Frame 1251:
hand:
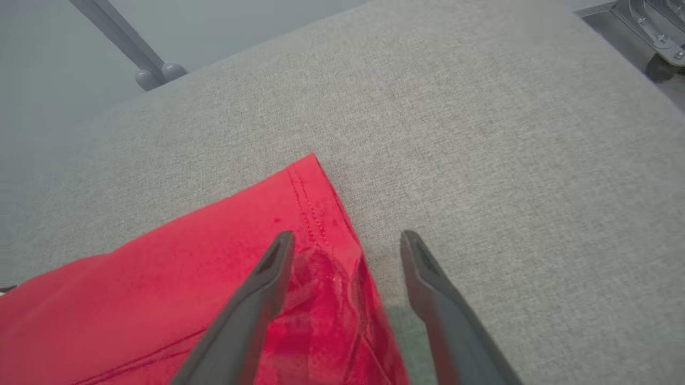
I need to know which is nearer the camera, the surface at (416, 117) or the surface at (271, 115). The surface at (416, 117).
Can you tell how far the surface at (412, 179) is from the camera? 14.4 centimeters.
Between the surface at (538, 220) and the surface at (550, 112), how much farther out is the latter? 2.3 centimeters.
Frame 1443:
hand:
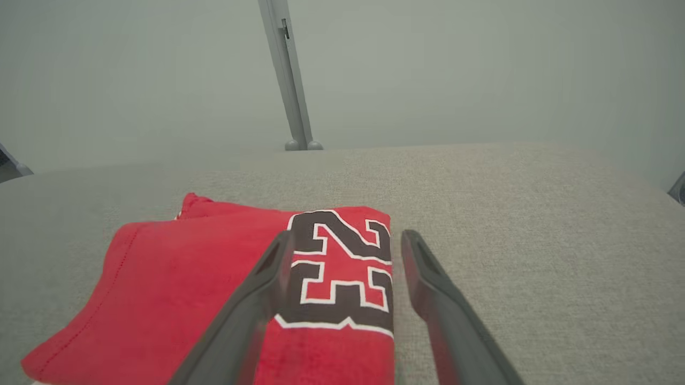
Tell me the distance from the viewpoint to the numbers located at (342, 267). 15.8 centimeters.
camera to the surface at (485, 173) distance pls 28.9 centimeters.
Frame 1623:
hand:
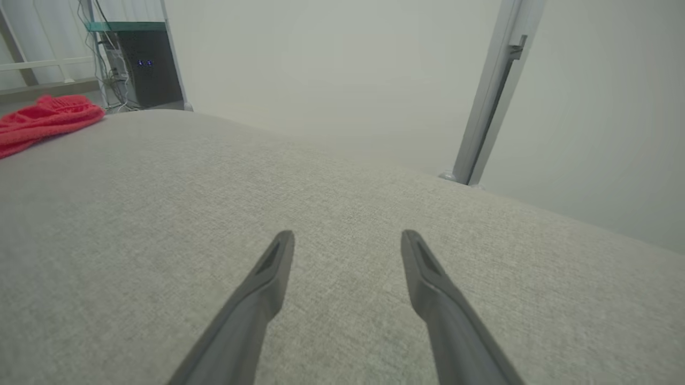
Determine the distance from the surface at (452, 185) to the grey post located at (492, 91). 33.9 centimeters.
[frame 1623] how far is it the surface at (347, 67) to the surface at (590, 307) 61.5 centimeters.
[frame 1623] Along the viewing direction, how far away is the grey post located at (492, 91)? 47.6 centimeters.
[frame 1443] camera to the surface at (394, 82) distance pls 57.4 centimeters.
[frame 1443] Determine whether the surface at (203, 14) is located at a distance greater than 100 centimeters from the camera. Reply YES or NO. NO.
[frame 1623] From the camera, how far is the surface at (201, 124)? 38.9 centimeters.
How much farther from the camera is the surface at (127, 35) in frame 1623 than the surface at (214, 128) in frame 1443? 77.0 centimeters.
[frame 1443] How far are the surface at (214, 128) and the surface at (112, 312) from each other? 65.2 centimeters.
